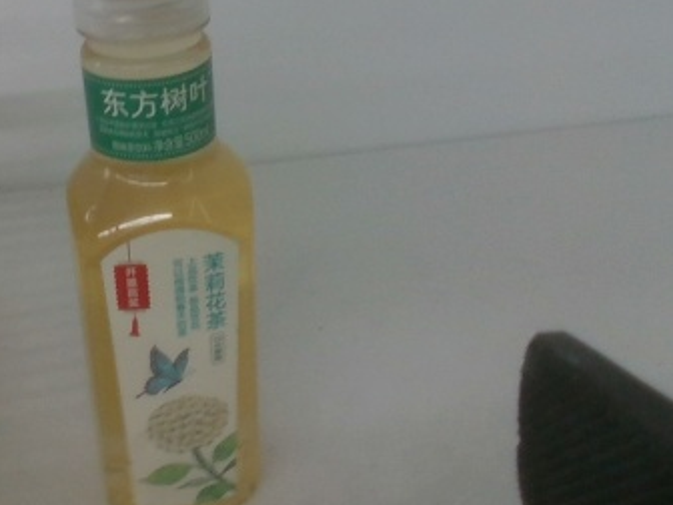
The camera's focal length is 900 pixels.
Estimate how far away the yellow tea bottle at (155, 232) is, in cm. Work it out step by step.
Physical span ≈ 5.6 cm
Edge pixels: (74, 237), (252, 227)
Span in the image = √((252 - 74)² + (237 - 227)²) = 178 px
Distance = focal length × physical span / span in the image = 900 × 5.6 / 178 = 28.3 cm
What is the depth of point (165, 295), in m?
0.29
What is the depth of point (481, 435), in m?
0.37
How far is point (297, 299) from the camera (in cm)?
45.6
